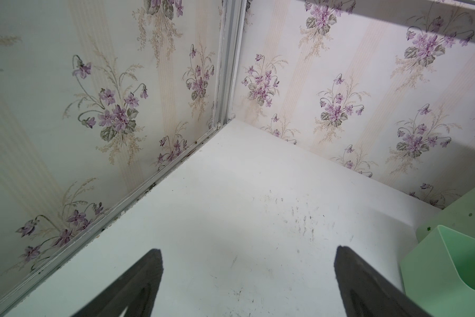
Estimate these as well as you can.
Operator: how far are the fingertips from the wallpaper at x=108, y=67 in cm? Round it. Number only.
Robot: 30
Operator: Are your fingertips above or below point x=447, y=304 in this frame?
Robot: above
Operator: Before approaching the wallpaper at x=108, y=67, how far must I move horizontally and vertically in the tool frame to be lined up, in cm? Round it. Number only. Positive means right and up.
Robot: -20, 8
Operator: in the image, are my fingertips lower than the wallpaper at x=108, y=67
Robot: yes
